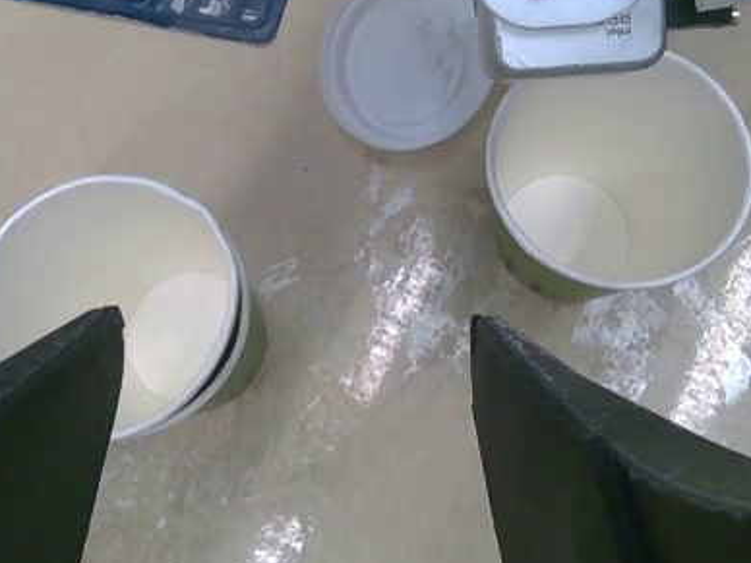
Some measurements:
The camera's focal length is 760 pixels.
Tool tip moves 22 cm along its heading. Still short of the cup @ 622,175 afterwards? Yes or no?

No.

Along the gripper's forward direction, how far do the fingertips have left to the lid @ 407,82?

23 cm along the approach axis.

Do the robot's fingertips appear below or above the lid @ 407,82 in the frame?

In the frame, the robot's fingertips are below the lid @ 407,82.

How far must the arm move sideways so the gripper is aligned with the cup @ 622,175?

Around 14 cm right.

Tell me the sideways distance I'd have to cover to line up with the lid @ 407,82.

My estimate is 5 cm right.

